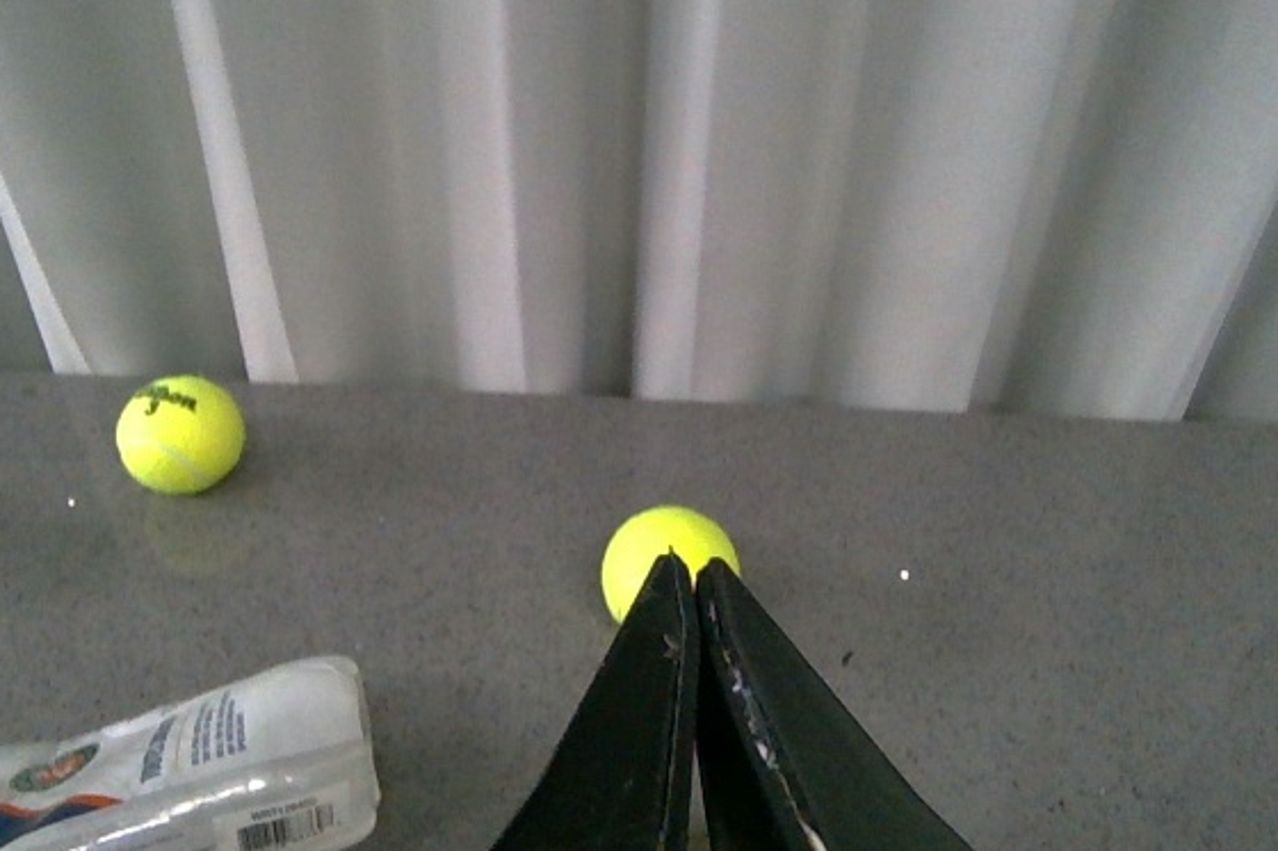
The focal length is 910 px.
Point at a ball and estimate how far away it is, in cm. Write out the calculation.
Location: (181, 430)
Opposite edges: (154, 382), (206, 486)
Size in pixels = √((206 − 154)² + (486 − 382)²) = 116 px
Actual size ≈ 6.7 cm
Distance = focal length × actual size ÷ size in pixels = 910 × 6.7 ÷ 116 = 52.6 cm
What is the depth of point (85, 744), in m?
0.36
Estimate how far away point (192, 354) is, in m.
0.68
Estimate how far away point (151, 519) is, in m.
0.53
